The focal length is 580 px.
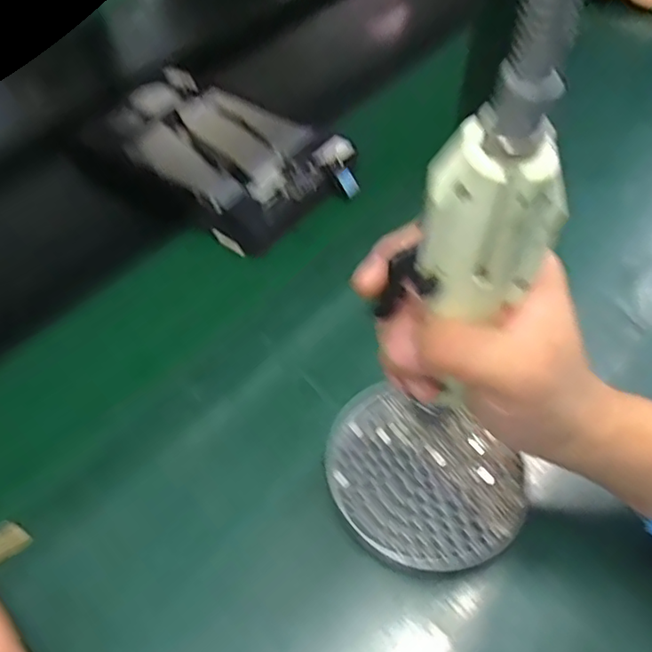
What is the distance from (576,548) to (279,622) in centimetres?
17.5

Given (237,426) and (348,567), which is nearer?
(348,567)

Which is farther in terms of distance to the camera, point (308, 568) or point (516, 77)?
point (308, 568)

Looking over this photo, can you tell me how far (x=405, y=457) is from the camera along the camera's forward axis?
359 millimetres

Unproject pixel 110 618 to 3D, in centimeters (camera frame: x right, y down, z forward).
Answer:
(-11.7, 15.9, 31.4)

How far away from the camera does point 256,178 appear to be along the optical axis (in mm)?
509

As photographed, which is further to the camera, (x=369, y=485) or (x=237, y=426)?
(x=237, y=426)

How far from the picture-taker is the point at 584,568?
329 millimetres

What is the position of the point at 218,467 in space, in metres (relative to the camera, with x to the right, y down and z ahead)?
(-0.068, 0.091, 0.369)

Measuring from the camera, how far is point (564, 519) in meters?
0.347

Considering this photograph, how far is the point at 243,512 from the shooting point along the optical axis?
352 millimetres

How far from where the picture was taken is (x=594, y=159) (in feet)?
1.732

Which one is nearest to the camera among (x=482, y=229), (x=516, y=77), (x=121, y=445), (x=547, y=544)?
(x=516, y=77)

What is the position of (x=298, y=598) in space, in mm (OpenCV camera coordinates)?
(-16, 152, 323)

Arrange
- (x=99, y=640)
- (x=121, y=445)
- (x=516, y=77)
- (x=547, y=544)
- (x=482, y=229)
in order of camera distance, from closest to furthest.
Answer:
(x=516, y=77) → (x=482, y=229) → (x=99, y=640) → (x=547, y=544) → (x=121, y=445)

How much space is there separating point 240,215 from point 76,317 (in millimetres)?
157

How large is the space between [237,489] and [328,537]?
65mm

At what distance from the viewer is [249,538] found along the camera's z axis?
0.343m

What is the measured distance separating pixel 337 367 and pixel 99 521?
0.181 metres

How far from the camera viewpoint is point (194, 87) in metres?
0.610

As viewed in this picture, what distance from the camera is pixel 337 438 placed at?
1.199 feet

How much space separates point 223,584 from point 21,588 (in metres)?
0.111

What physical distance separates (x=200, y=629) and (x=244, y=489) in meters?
0.081
